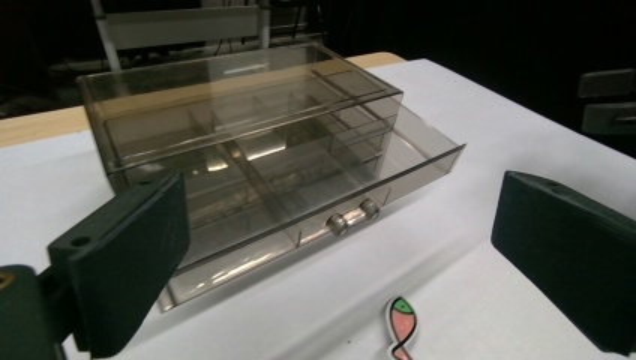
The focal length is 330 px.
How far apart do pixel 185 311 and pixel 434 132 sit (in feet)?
0.747

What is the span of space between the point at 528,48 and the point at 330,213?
3.455ft

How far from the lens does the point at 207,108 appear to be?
25.6 cm

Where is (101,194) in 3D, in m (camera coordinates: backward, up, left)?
(-0.300, -0.013, 0.201)

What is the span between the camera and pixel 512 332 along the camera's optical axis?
24.1cm

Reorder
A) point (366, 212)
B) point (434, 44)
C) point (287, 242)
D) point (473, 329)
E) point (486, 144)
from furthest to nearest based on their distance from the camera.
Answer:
point (434, 44) → point (486, 144) → point (473, 329) → point (366, 212) → point (287, 242)

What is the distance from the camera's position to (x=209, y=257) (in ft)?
0.493

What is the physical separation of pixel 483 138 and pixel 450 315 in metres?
0.285

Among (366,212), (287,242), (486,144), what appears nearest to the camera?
(287,242)

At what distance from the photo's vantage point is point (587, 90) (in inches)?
13.55

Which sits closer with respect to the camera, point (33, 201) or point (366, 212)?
point (366, 212)

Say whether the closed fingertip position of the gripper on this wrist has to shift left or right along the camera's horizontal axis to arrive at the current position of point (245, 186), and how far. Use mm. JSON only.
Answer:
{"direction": "left", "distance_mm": 60}

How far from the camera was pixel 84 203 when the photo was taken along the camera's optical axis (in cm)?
29.0

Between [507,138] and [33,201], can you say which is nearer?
[33,201]

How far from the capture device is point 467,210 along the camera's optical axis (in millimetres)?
334

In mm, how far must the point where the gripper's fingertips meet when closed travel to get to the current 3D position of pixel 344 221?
85

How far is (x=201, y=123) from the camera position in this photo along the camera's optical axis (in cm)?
25.0

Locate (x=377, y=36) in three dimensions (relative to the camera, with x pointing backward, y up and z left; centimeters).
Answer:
(-144.1, 63.7, -26.2)

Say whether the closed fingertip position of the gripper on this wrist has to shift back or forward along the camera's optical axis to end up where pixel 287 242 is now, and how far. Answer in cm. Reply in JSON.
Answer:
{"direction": "forward", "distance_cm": 7.1}

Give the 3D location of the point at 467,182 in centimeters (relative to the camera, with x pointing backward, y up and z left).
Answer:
(-36.9, -0.2, -16.9)

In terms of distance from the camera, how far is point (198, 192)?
0.692 feet

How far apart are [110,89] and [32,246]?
0.138 metres

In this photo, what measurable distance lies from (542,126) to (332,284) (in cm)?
43.7

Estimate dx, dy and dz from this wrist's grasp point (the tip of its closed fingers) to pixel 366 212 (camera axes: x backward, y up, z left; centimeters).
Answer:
(-9.3, -1.8, -2.1)

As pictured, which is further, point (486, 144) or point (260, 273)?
point (486, 144)

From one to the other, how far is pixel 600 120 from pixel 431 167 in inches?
7.57

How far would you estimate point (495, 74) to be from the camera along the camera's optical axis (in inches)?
41.59
